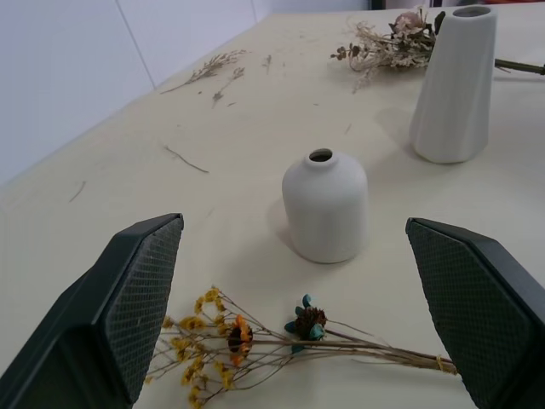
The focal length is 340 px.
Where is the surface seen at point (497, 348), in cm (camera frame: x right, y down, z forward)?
(4.4, 2.8, 6.4)

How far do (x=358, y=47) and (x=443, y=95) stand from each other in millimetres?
295

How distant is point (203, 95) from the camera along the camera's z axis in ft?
2.12

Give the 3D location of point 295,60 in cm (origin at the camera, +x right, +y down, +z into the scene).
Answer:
(5.3, -29.4, 68.4)

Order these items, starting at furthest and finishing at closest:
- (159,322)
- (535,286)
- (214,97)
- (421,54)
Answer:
(214,97), (421,54), (159,322), (535,286)

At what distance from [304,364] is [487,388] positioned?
0.600 feet

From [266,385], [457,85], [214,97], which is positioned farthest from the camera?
[214,97]

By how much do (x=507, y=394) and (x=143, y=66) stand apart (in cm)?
81.0

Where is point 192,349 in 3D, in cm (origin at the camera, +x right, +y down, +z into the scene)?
(-5.7, 10.8, 25.1)

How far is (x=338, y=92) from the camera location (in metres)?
0.54

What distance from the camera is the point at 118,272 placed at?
6.6 centimetres

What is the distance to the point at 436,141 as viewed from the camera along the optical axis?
339 mm

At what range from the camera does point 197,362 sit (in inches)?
9.20

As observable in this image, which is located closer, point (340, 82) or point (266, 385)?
point (266, 385)

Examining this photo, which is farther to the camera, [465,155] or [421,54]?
[421,54]

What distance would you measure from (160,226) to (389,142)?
37.9cm

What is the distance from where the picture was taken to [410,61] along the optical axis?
1.639ft

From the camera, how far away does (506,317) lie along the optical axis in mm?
62

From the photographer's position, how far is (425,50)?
486 mm

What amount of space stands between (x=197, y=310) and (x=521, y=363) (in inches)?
9.29

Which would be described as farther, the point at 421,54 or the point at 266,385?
the point at 421,54

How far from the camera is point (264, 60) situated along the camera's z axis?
723mm

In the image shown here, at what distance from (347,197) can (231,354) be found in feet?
0.45
